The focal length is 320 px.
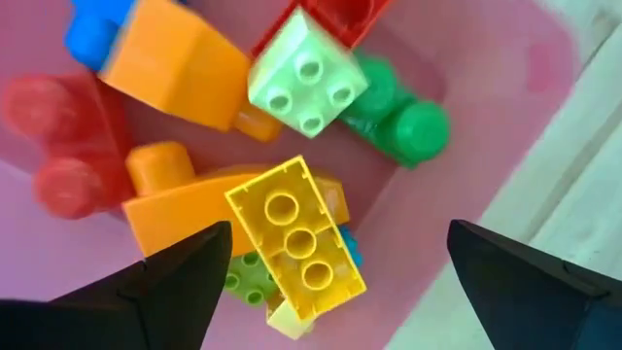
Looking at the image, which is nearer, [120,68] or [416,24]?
[120,68]

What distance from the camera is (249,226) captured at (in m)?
0.122

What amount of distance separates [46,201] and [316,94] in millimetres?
117

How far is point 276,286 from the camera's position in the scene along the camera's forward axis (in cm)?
16.0

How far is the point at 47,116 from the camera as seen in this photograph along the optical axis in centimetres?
11.9

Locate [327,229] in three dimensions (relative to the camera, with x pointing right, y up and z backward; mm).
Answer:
(5, -21, -128)

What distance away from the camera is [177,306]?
7.3 cm

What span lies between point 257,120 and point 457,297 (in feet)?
0.573

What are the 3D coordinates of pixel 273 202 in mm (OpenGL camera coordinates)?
(-16, -10, -124)

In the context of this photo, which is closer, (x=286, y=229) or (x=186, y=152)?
(x=286, y=229)

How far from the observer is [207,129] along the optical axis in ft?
0.540

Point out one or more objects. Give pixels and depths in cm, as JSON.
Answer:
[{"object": "yellow brick", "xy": [296, 238], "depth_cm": 12.9}]

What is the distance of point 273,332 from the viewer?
193mm

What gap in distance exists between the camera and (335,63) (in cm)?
11.1

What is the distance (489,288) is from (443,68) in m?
0.131

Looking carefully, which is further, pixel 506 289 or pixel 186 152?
pixel 186 152

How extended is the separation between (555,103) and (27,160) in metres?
0.295

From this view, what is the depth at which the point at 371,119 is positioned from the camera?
0.144 m
